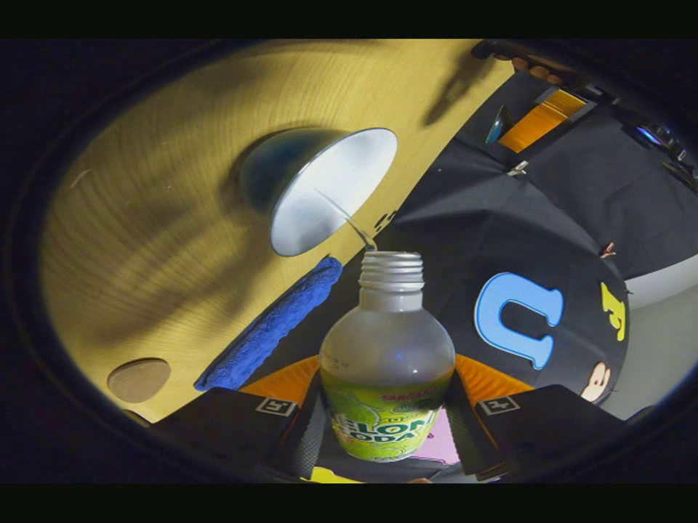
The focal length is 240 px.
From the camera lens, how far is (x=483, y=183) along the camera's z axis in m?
0.548

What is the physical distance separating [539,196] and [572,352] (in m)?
0.562

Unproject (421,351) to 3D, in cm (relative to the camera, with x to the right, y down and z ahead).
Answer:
(2.8, 4.2, 8.4)

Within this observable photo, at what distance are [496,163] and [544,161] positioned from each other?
0.171 m

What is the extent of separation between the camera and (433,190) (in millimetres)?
611

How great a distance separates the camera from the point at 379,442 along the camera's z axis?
0.087 m

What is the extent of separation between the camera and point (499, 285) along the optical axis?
0.509m

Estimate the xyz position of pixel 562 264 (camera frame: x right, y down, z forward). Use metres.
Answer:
(0.619, 0.003, 0.464)

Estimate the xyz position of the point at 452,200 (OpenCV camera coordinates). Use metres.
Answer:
(0.288, -0.202, 0.589)

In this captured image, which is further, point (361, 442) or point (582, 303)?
point (582, 303)

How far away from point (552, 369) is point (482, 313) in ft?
1.072

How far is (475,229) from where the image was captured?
1.835 ft

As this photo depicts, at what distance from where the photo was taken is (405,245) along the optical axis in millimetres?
641

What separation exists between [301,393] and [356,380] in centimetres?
2.9

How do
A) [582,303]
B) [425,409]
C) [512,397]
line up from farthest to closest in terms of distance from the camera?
1. [582,303]
2. [425,409]
3. [512,397]

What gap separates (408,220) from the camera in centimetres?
64.1

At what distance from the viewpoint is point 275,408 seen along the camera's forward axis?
2.76 inches

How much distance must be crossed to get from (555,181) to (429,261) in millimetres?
498

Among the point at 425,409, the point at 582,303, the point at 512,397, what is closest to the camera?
the point at 512,397

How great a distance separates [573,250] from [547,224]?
0.137 m

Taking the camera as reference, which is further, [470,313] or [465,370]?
[470,313]

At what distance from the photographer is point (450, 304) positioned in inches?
22.08

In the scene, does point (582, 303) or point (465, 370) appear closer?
point (465, 370)
